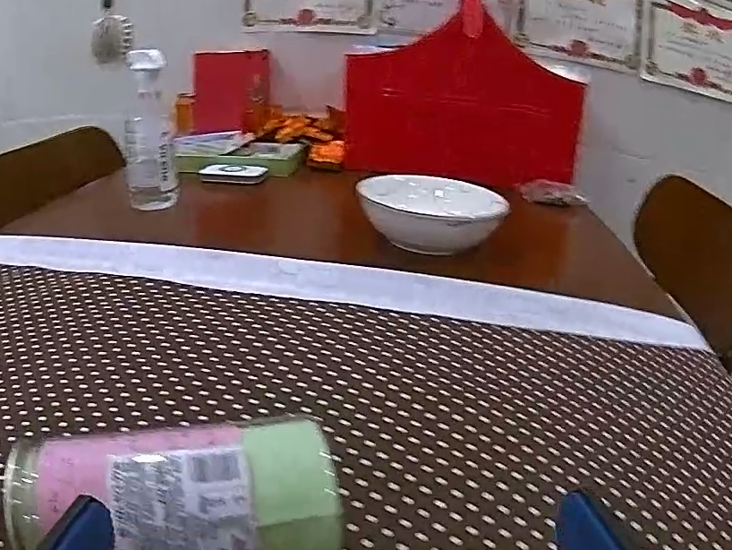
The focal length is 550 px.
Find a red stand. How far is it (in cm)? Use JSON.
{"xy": [462, 99], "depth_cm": 83.5}
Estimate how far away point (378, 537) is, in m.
0.260
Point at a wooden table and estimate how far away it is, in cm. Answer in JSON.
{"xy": [296, 227], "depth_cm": 64.7}
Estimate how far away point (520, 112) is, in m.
0.827
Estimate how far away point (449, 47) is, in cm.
79.4
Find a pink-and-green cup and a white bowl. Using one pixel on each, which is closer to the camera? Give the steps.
Pink-and-green cup: pixel (172, 504), depth ≈ 19.5 cm
White bowl: pixel (431, 219), depth ≈ 54.4 cm
Compare the depths: 19.5 < 54.4
Answer: pink-and-green cup
